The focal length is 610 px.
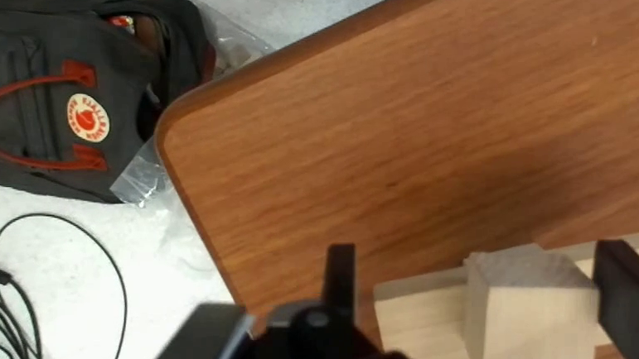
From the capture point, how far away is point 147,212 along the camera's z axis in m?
1.032

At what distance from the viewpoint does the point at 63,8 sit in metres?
0.831

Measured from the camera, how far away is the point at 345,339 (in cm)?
11.0

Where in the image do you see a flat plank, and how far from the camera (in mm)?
[420,315], 179 mm

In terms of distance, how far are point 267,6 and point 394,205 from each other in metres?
0.774

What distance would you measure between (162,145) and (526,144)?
0.132m

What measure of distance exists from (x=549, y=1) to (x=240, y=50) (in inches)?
30.12

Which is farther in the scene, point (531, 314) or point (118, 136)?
point (118, 136)

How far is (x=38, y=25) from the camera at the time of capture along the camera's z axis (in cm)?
81.6

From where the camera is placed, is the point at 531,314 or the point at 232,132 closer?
the point at 531,314

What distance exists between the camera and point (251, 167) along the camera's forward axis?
0.736 ft

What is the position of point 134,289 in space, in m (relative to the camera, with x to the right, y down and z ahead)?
(-0.314, 0.191, 1.070)

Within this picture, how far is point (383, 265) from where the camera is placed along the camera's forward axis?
0.736 feet

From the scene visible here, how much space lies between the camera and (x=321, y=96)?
217 mm

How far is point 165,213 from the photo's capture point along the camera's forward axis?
1.019 m

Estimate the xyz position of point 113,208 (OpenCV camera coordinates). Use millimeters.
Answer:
(-335, 48, 1037)

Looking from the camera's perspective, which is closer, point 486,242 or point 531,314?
point 531,314

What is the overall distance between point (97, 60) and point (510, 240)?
2.328ft
